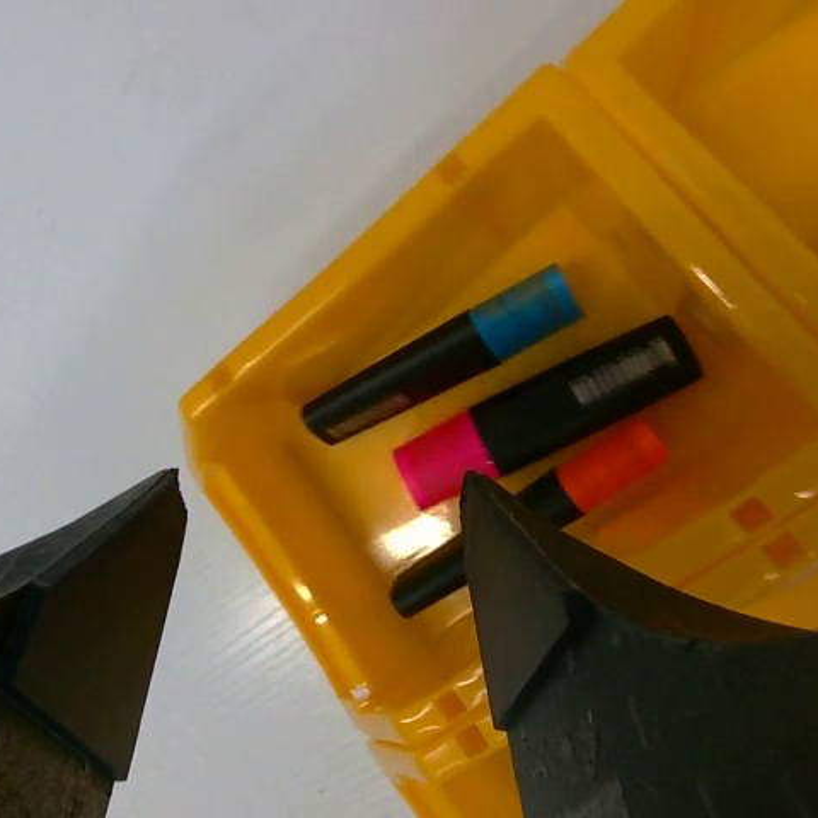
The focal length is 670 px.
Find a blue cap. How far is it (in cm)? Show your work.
Location: (537, 307)
Opposite edges: (480, 338), (569, 290)
Size in the image = sqrt((569 - 480)^2 + (338 - 290)^2) = 101 px
Physical size: about 3.1 cm
Depth = focal length * physical size / size in the image = 670 * 3.1 / 101 = 20.6 cm
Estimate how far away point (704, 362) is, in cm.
21.7
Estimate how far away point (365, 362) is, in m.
0.254
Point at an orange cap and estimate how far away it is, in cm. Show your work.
Location: (627, 452)
Opposite edges: (566, 492), (654, 435)
Size in the image = sqrt((654 - 566)^2 + (492 - 435)^2) = 105 px
Physical size: about 3.2 cm
Depth = focal length * physical size / size in the image = 670 * 3.2 / 105 = 20.4 cm
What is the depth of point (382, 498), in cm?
26.0
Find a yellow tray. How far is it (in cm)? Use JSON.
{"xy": [745, 94], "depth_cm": 21.2}
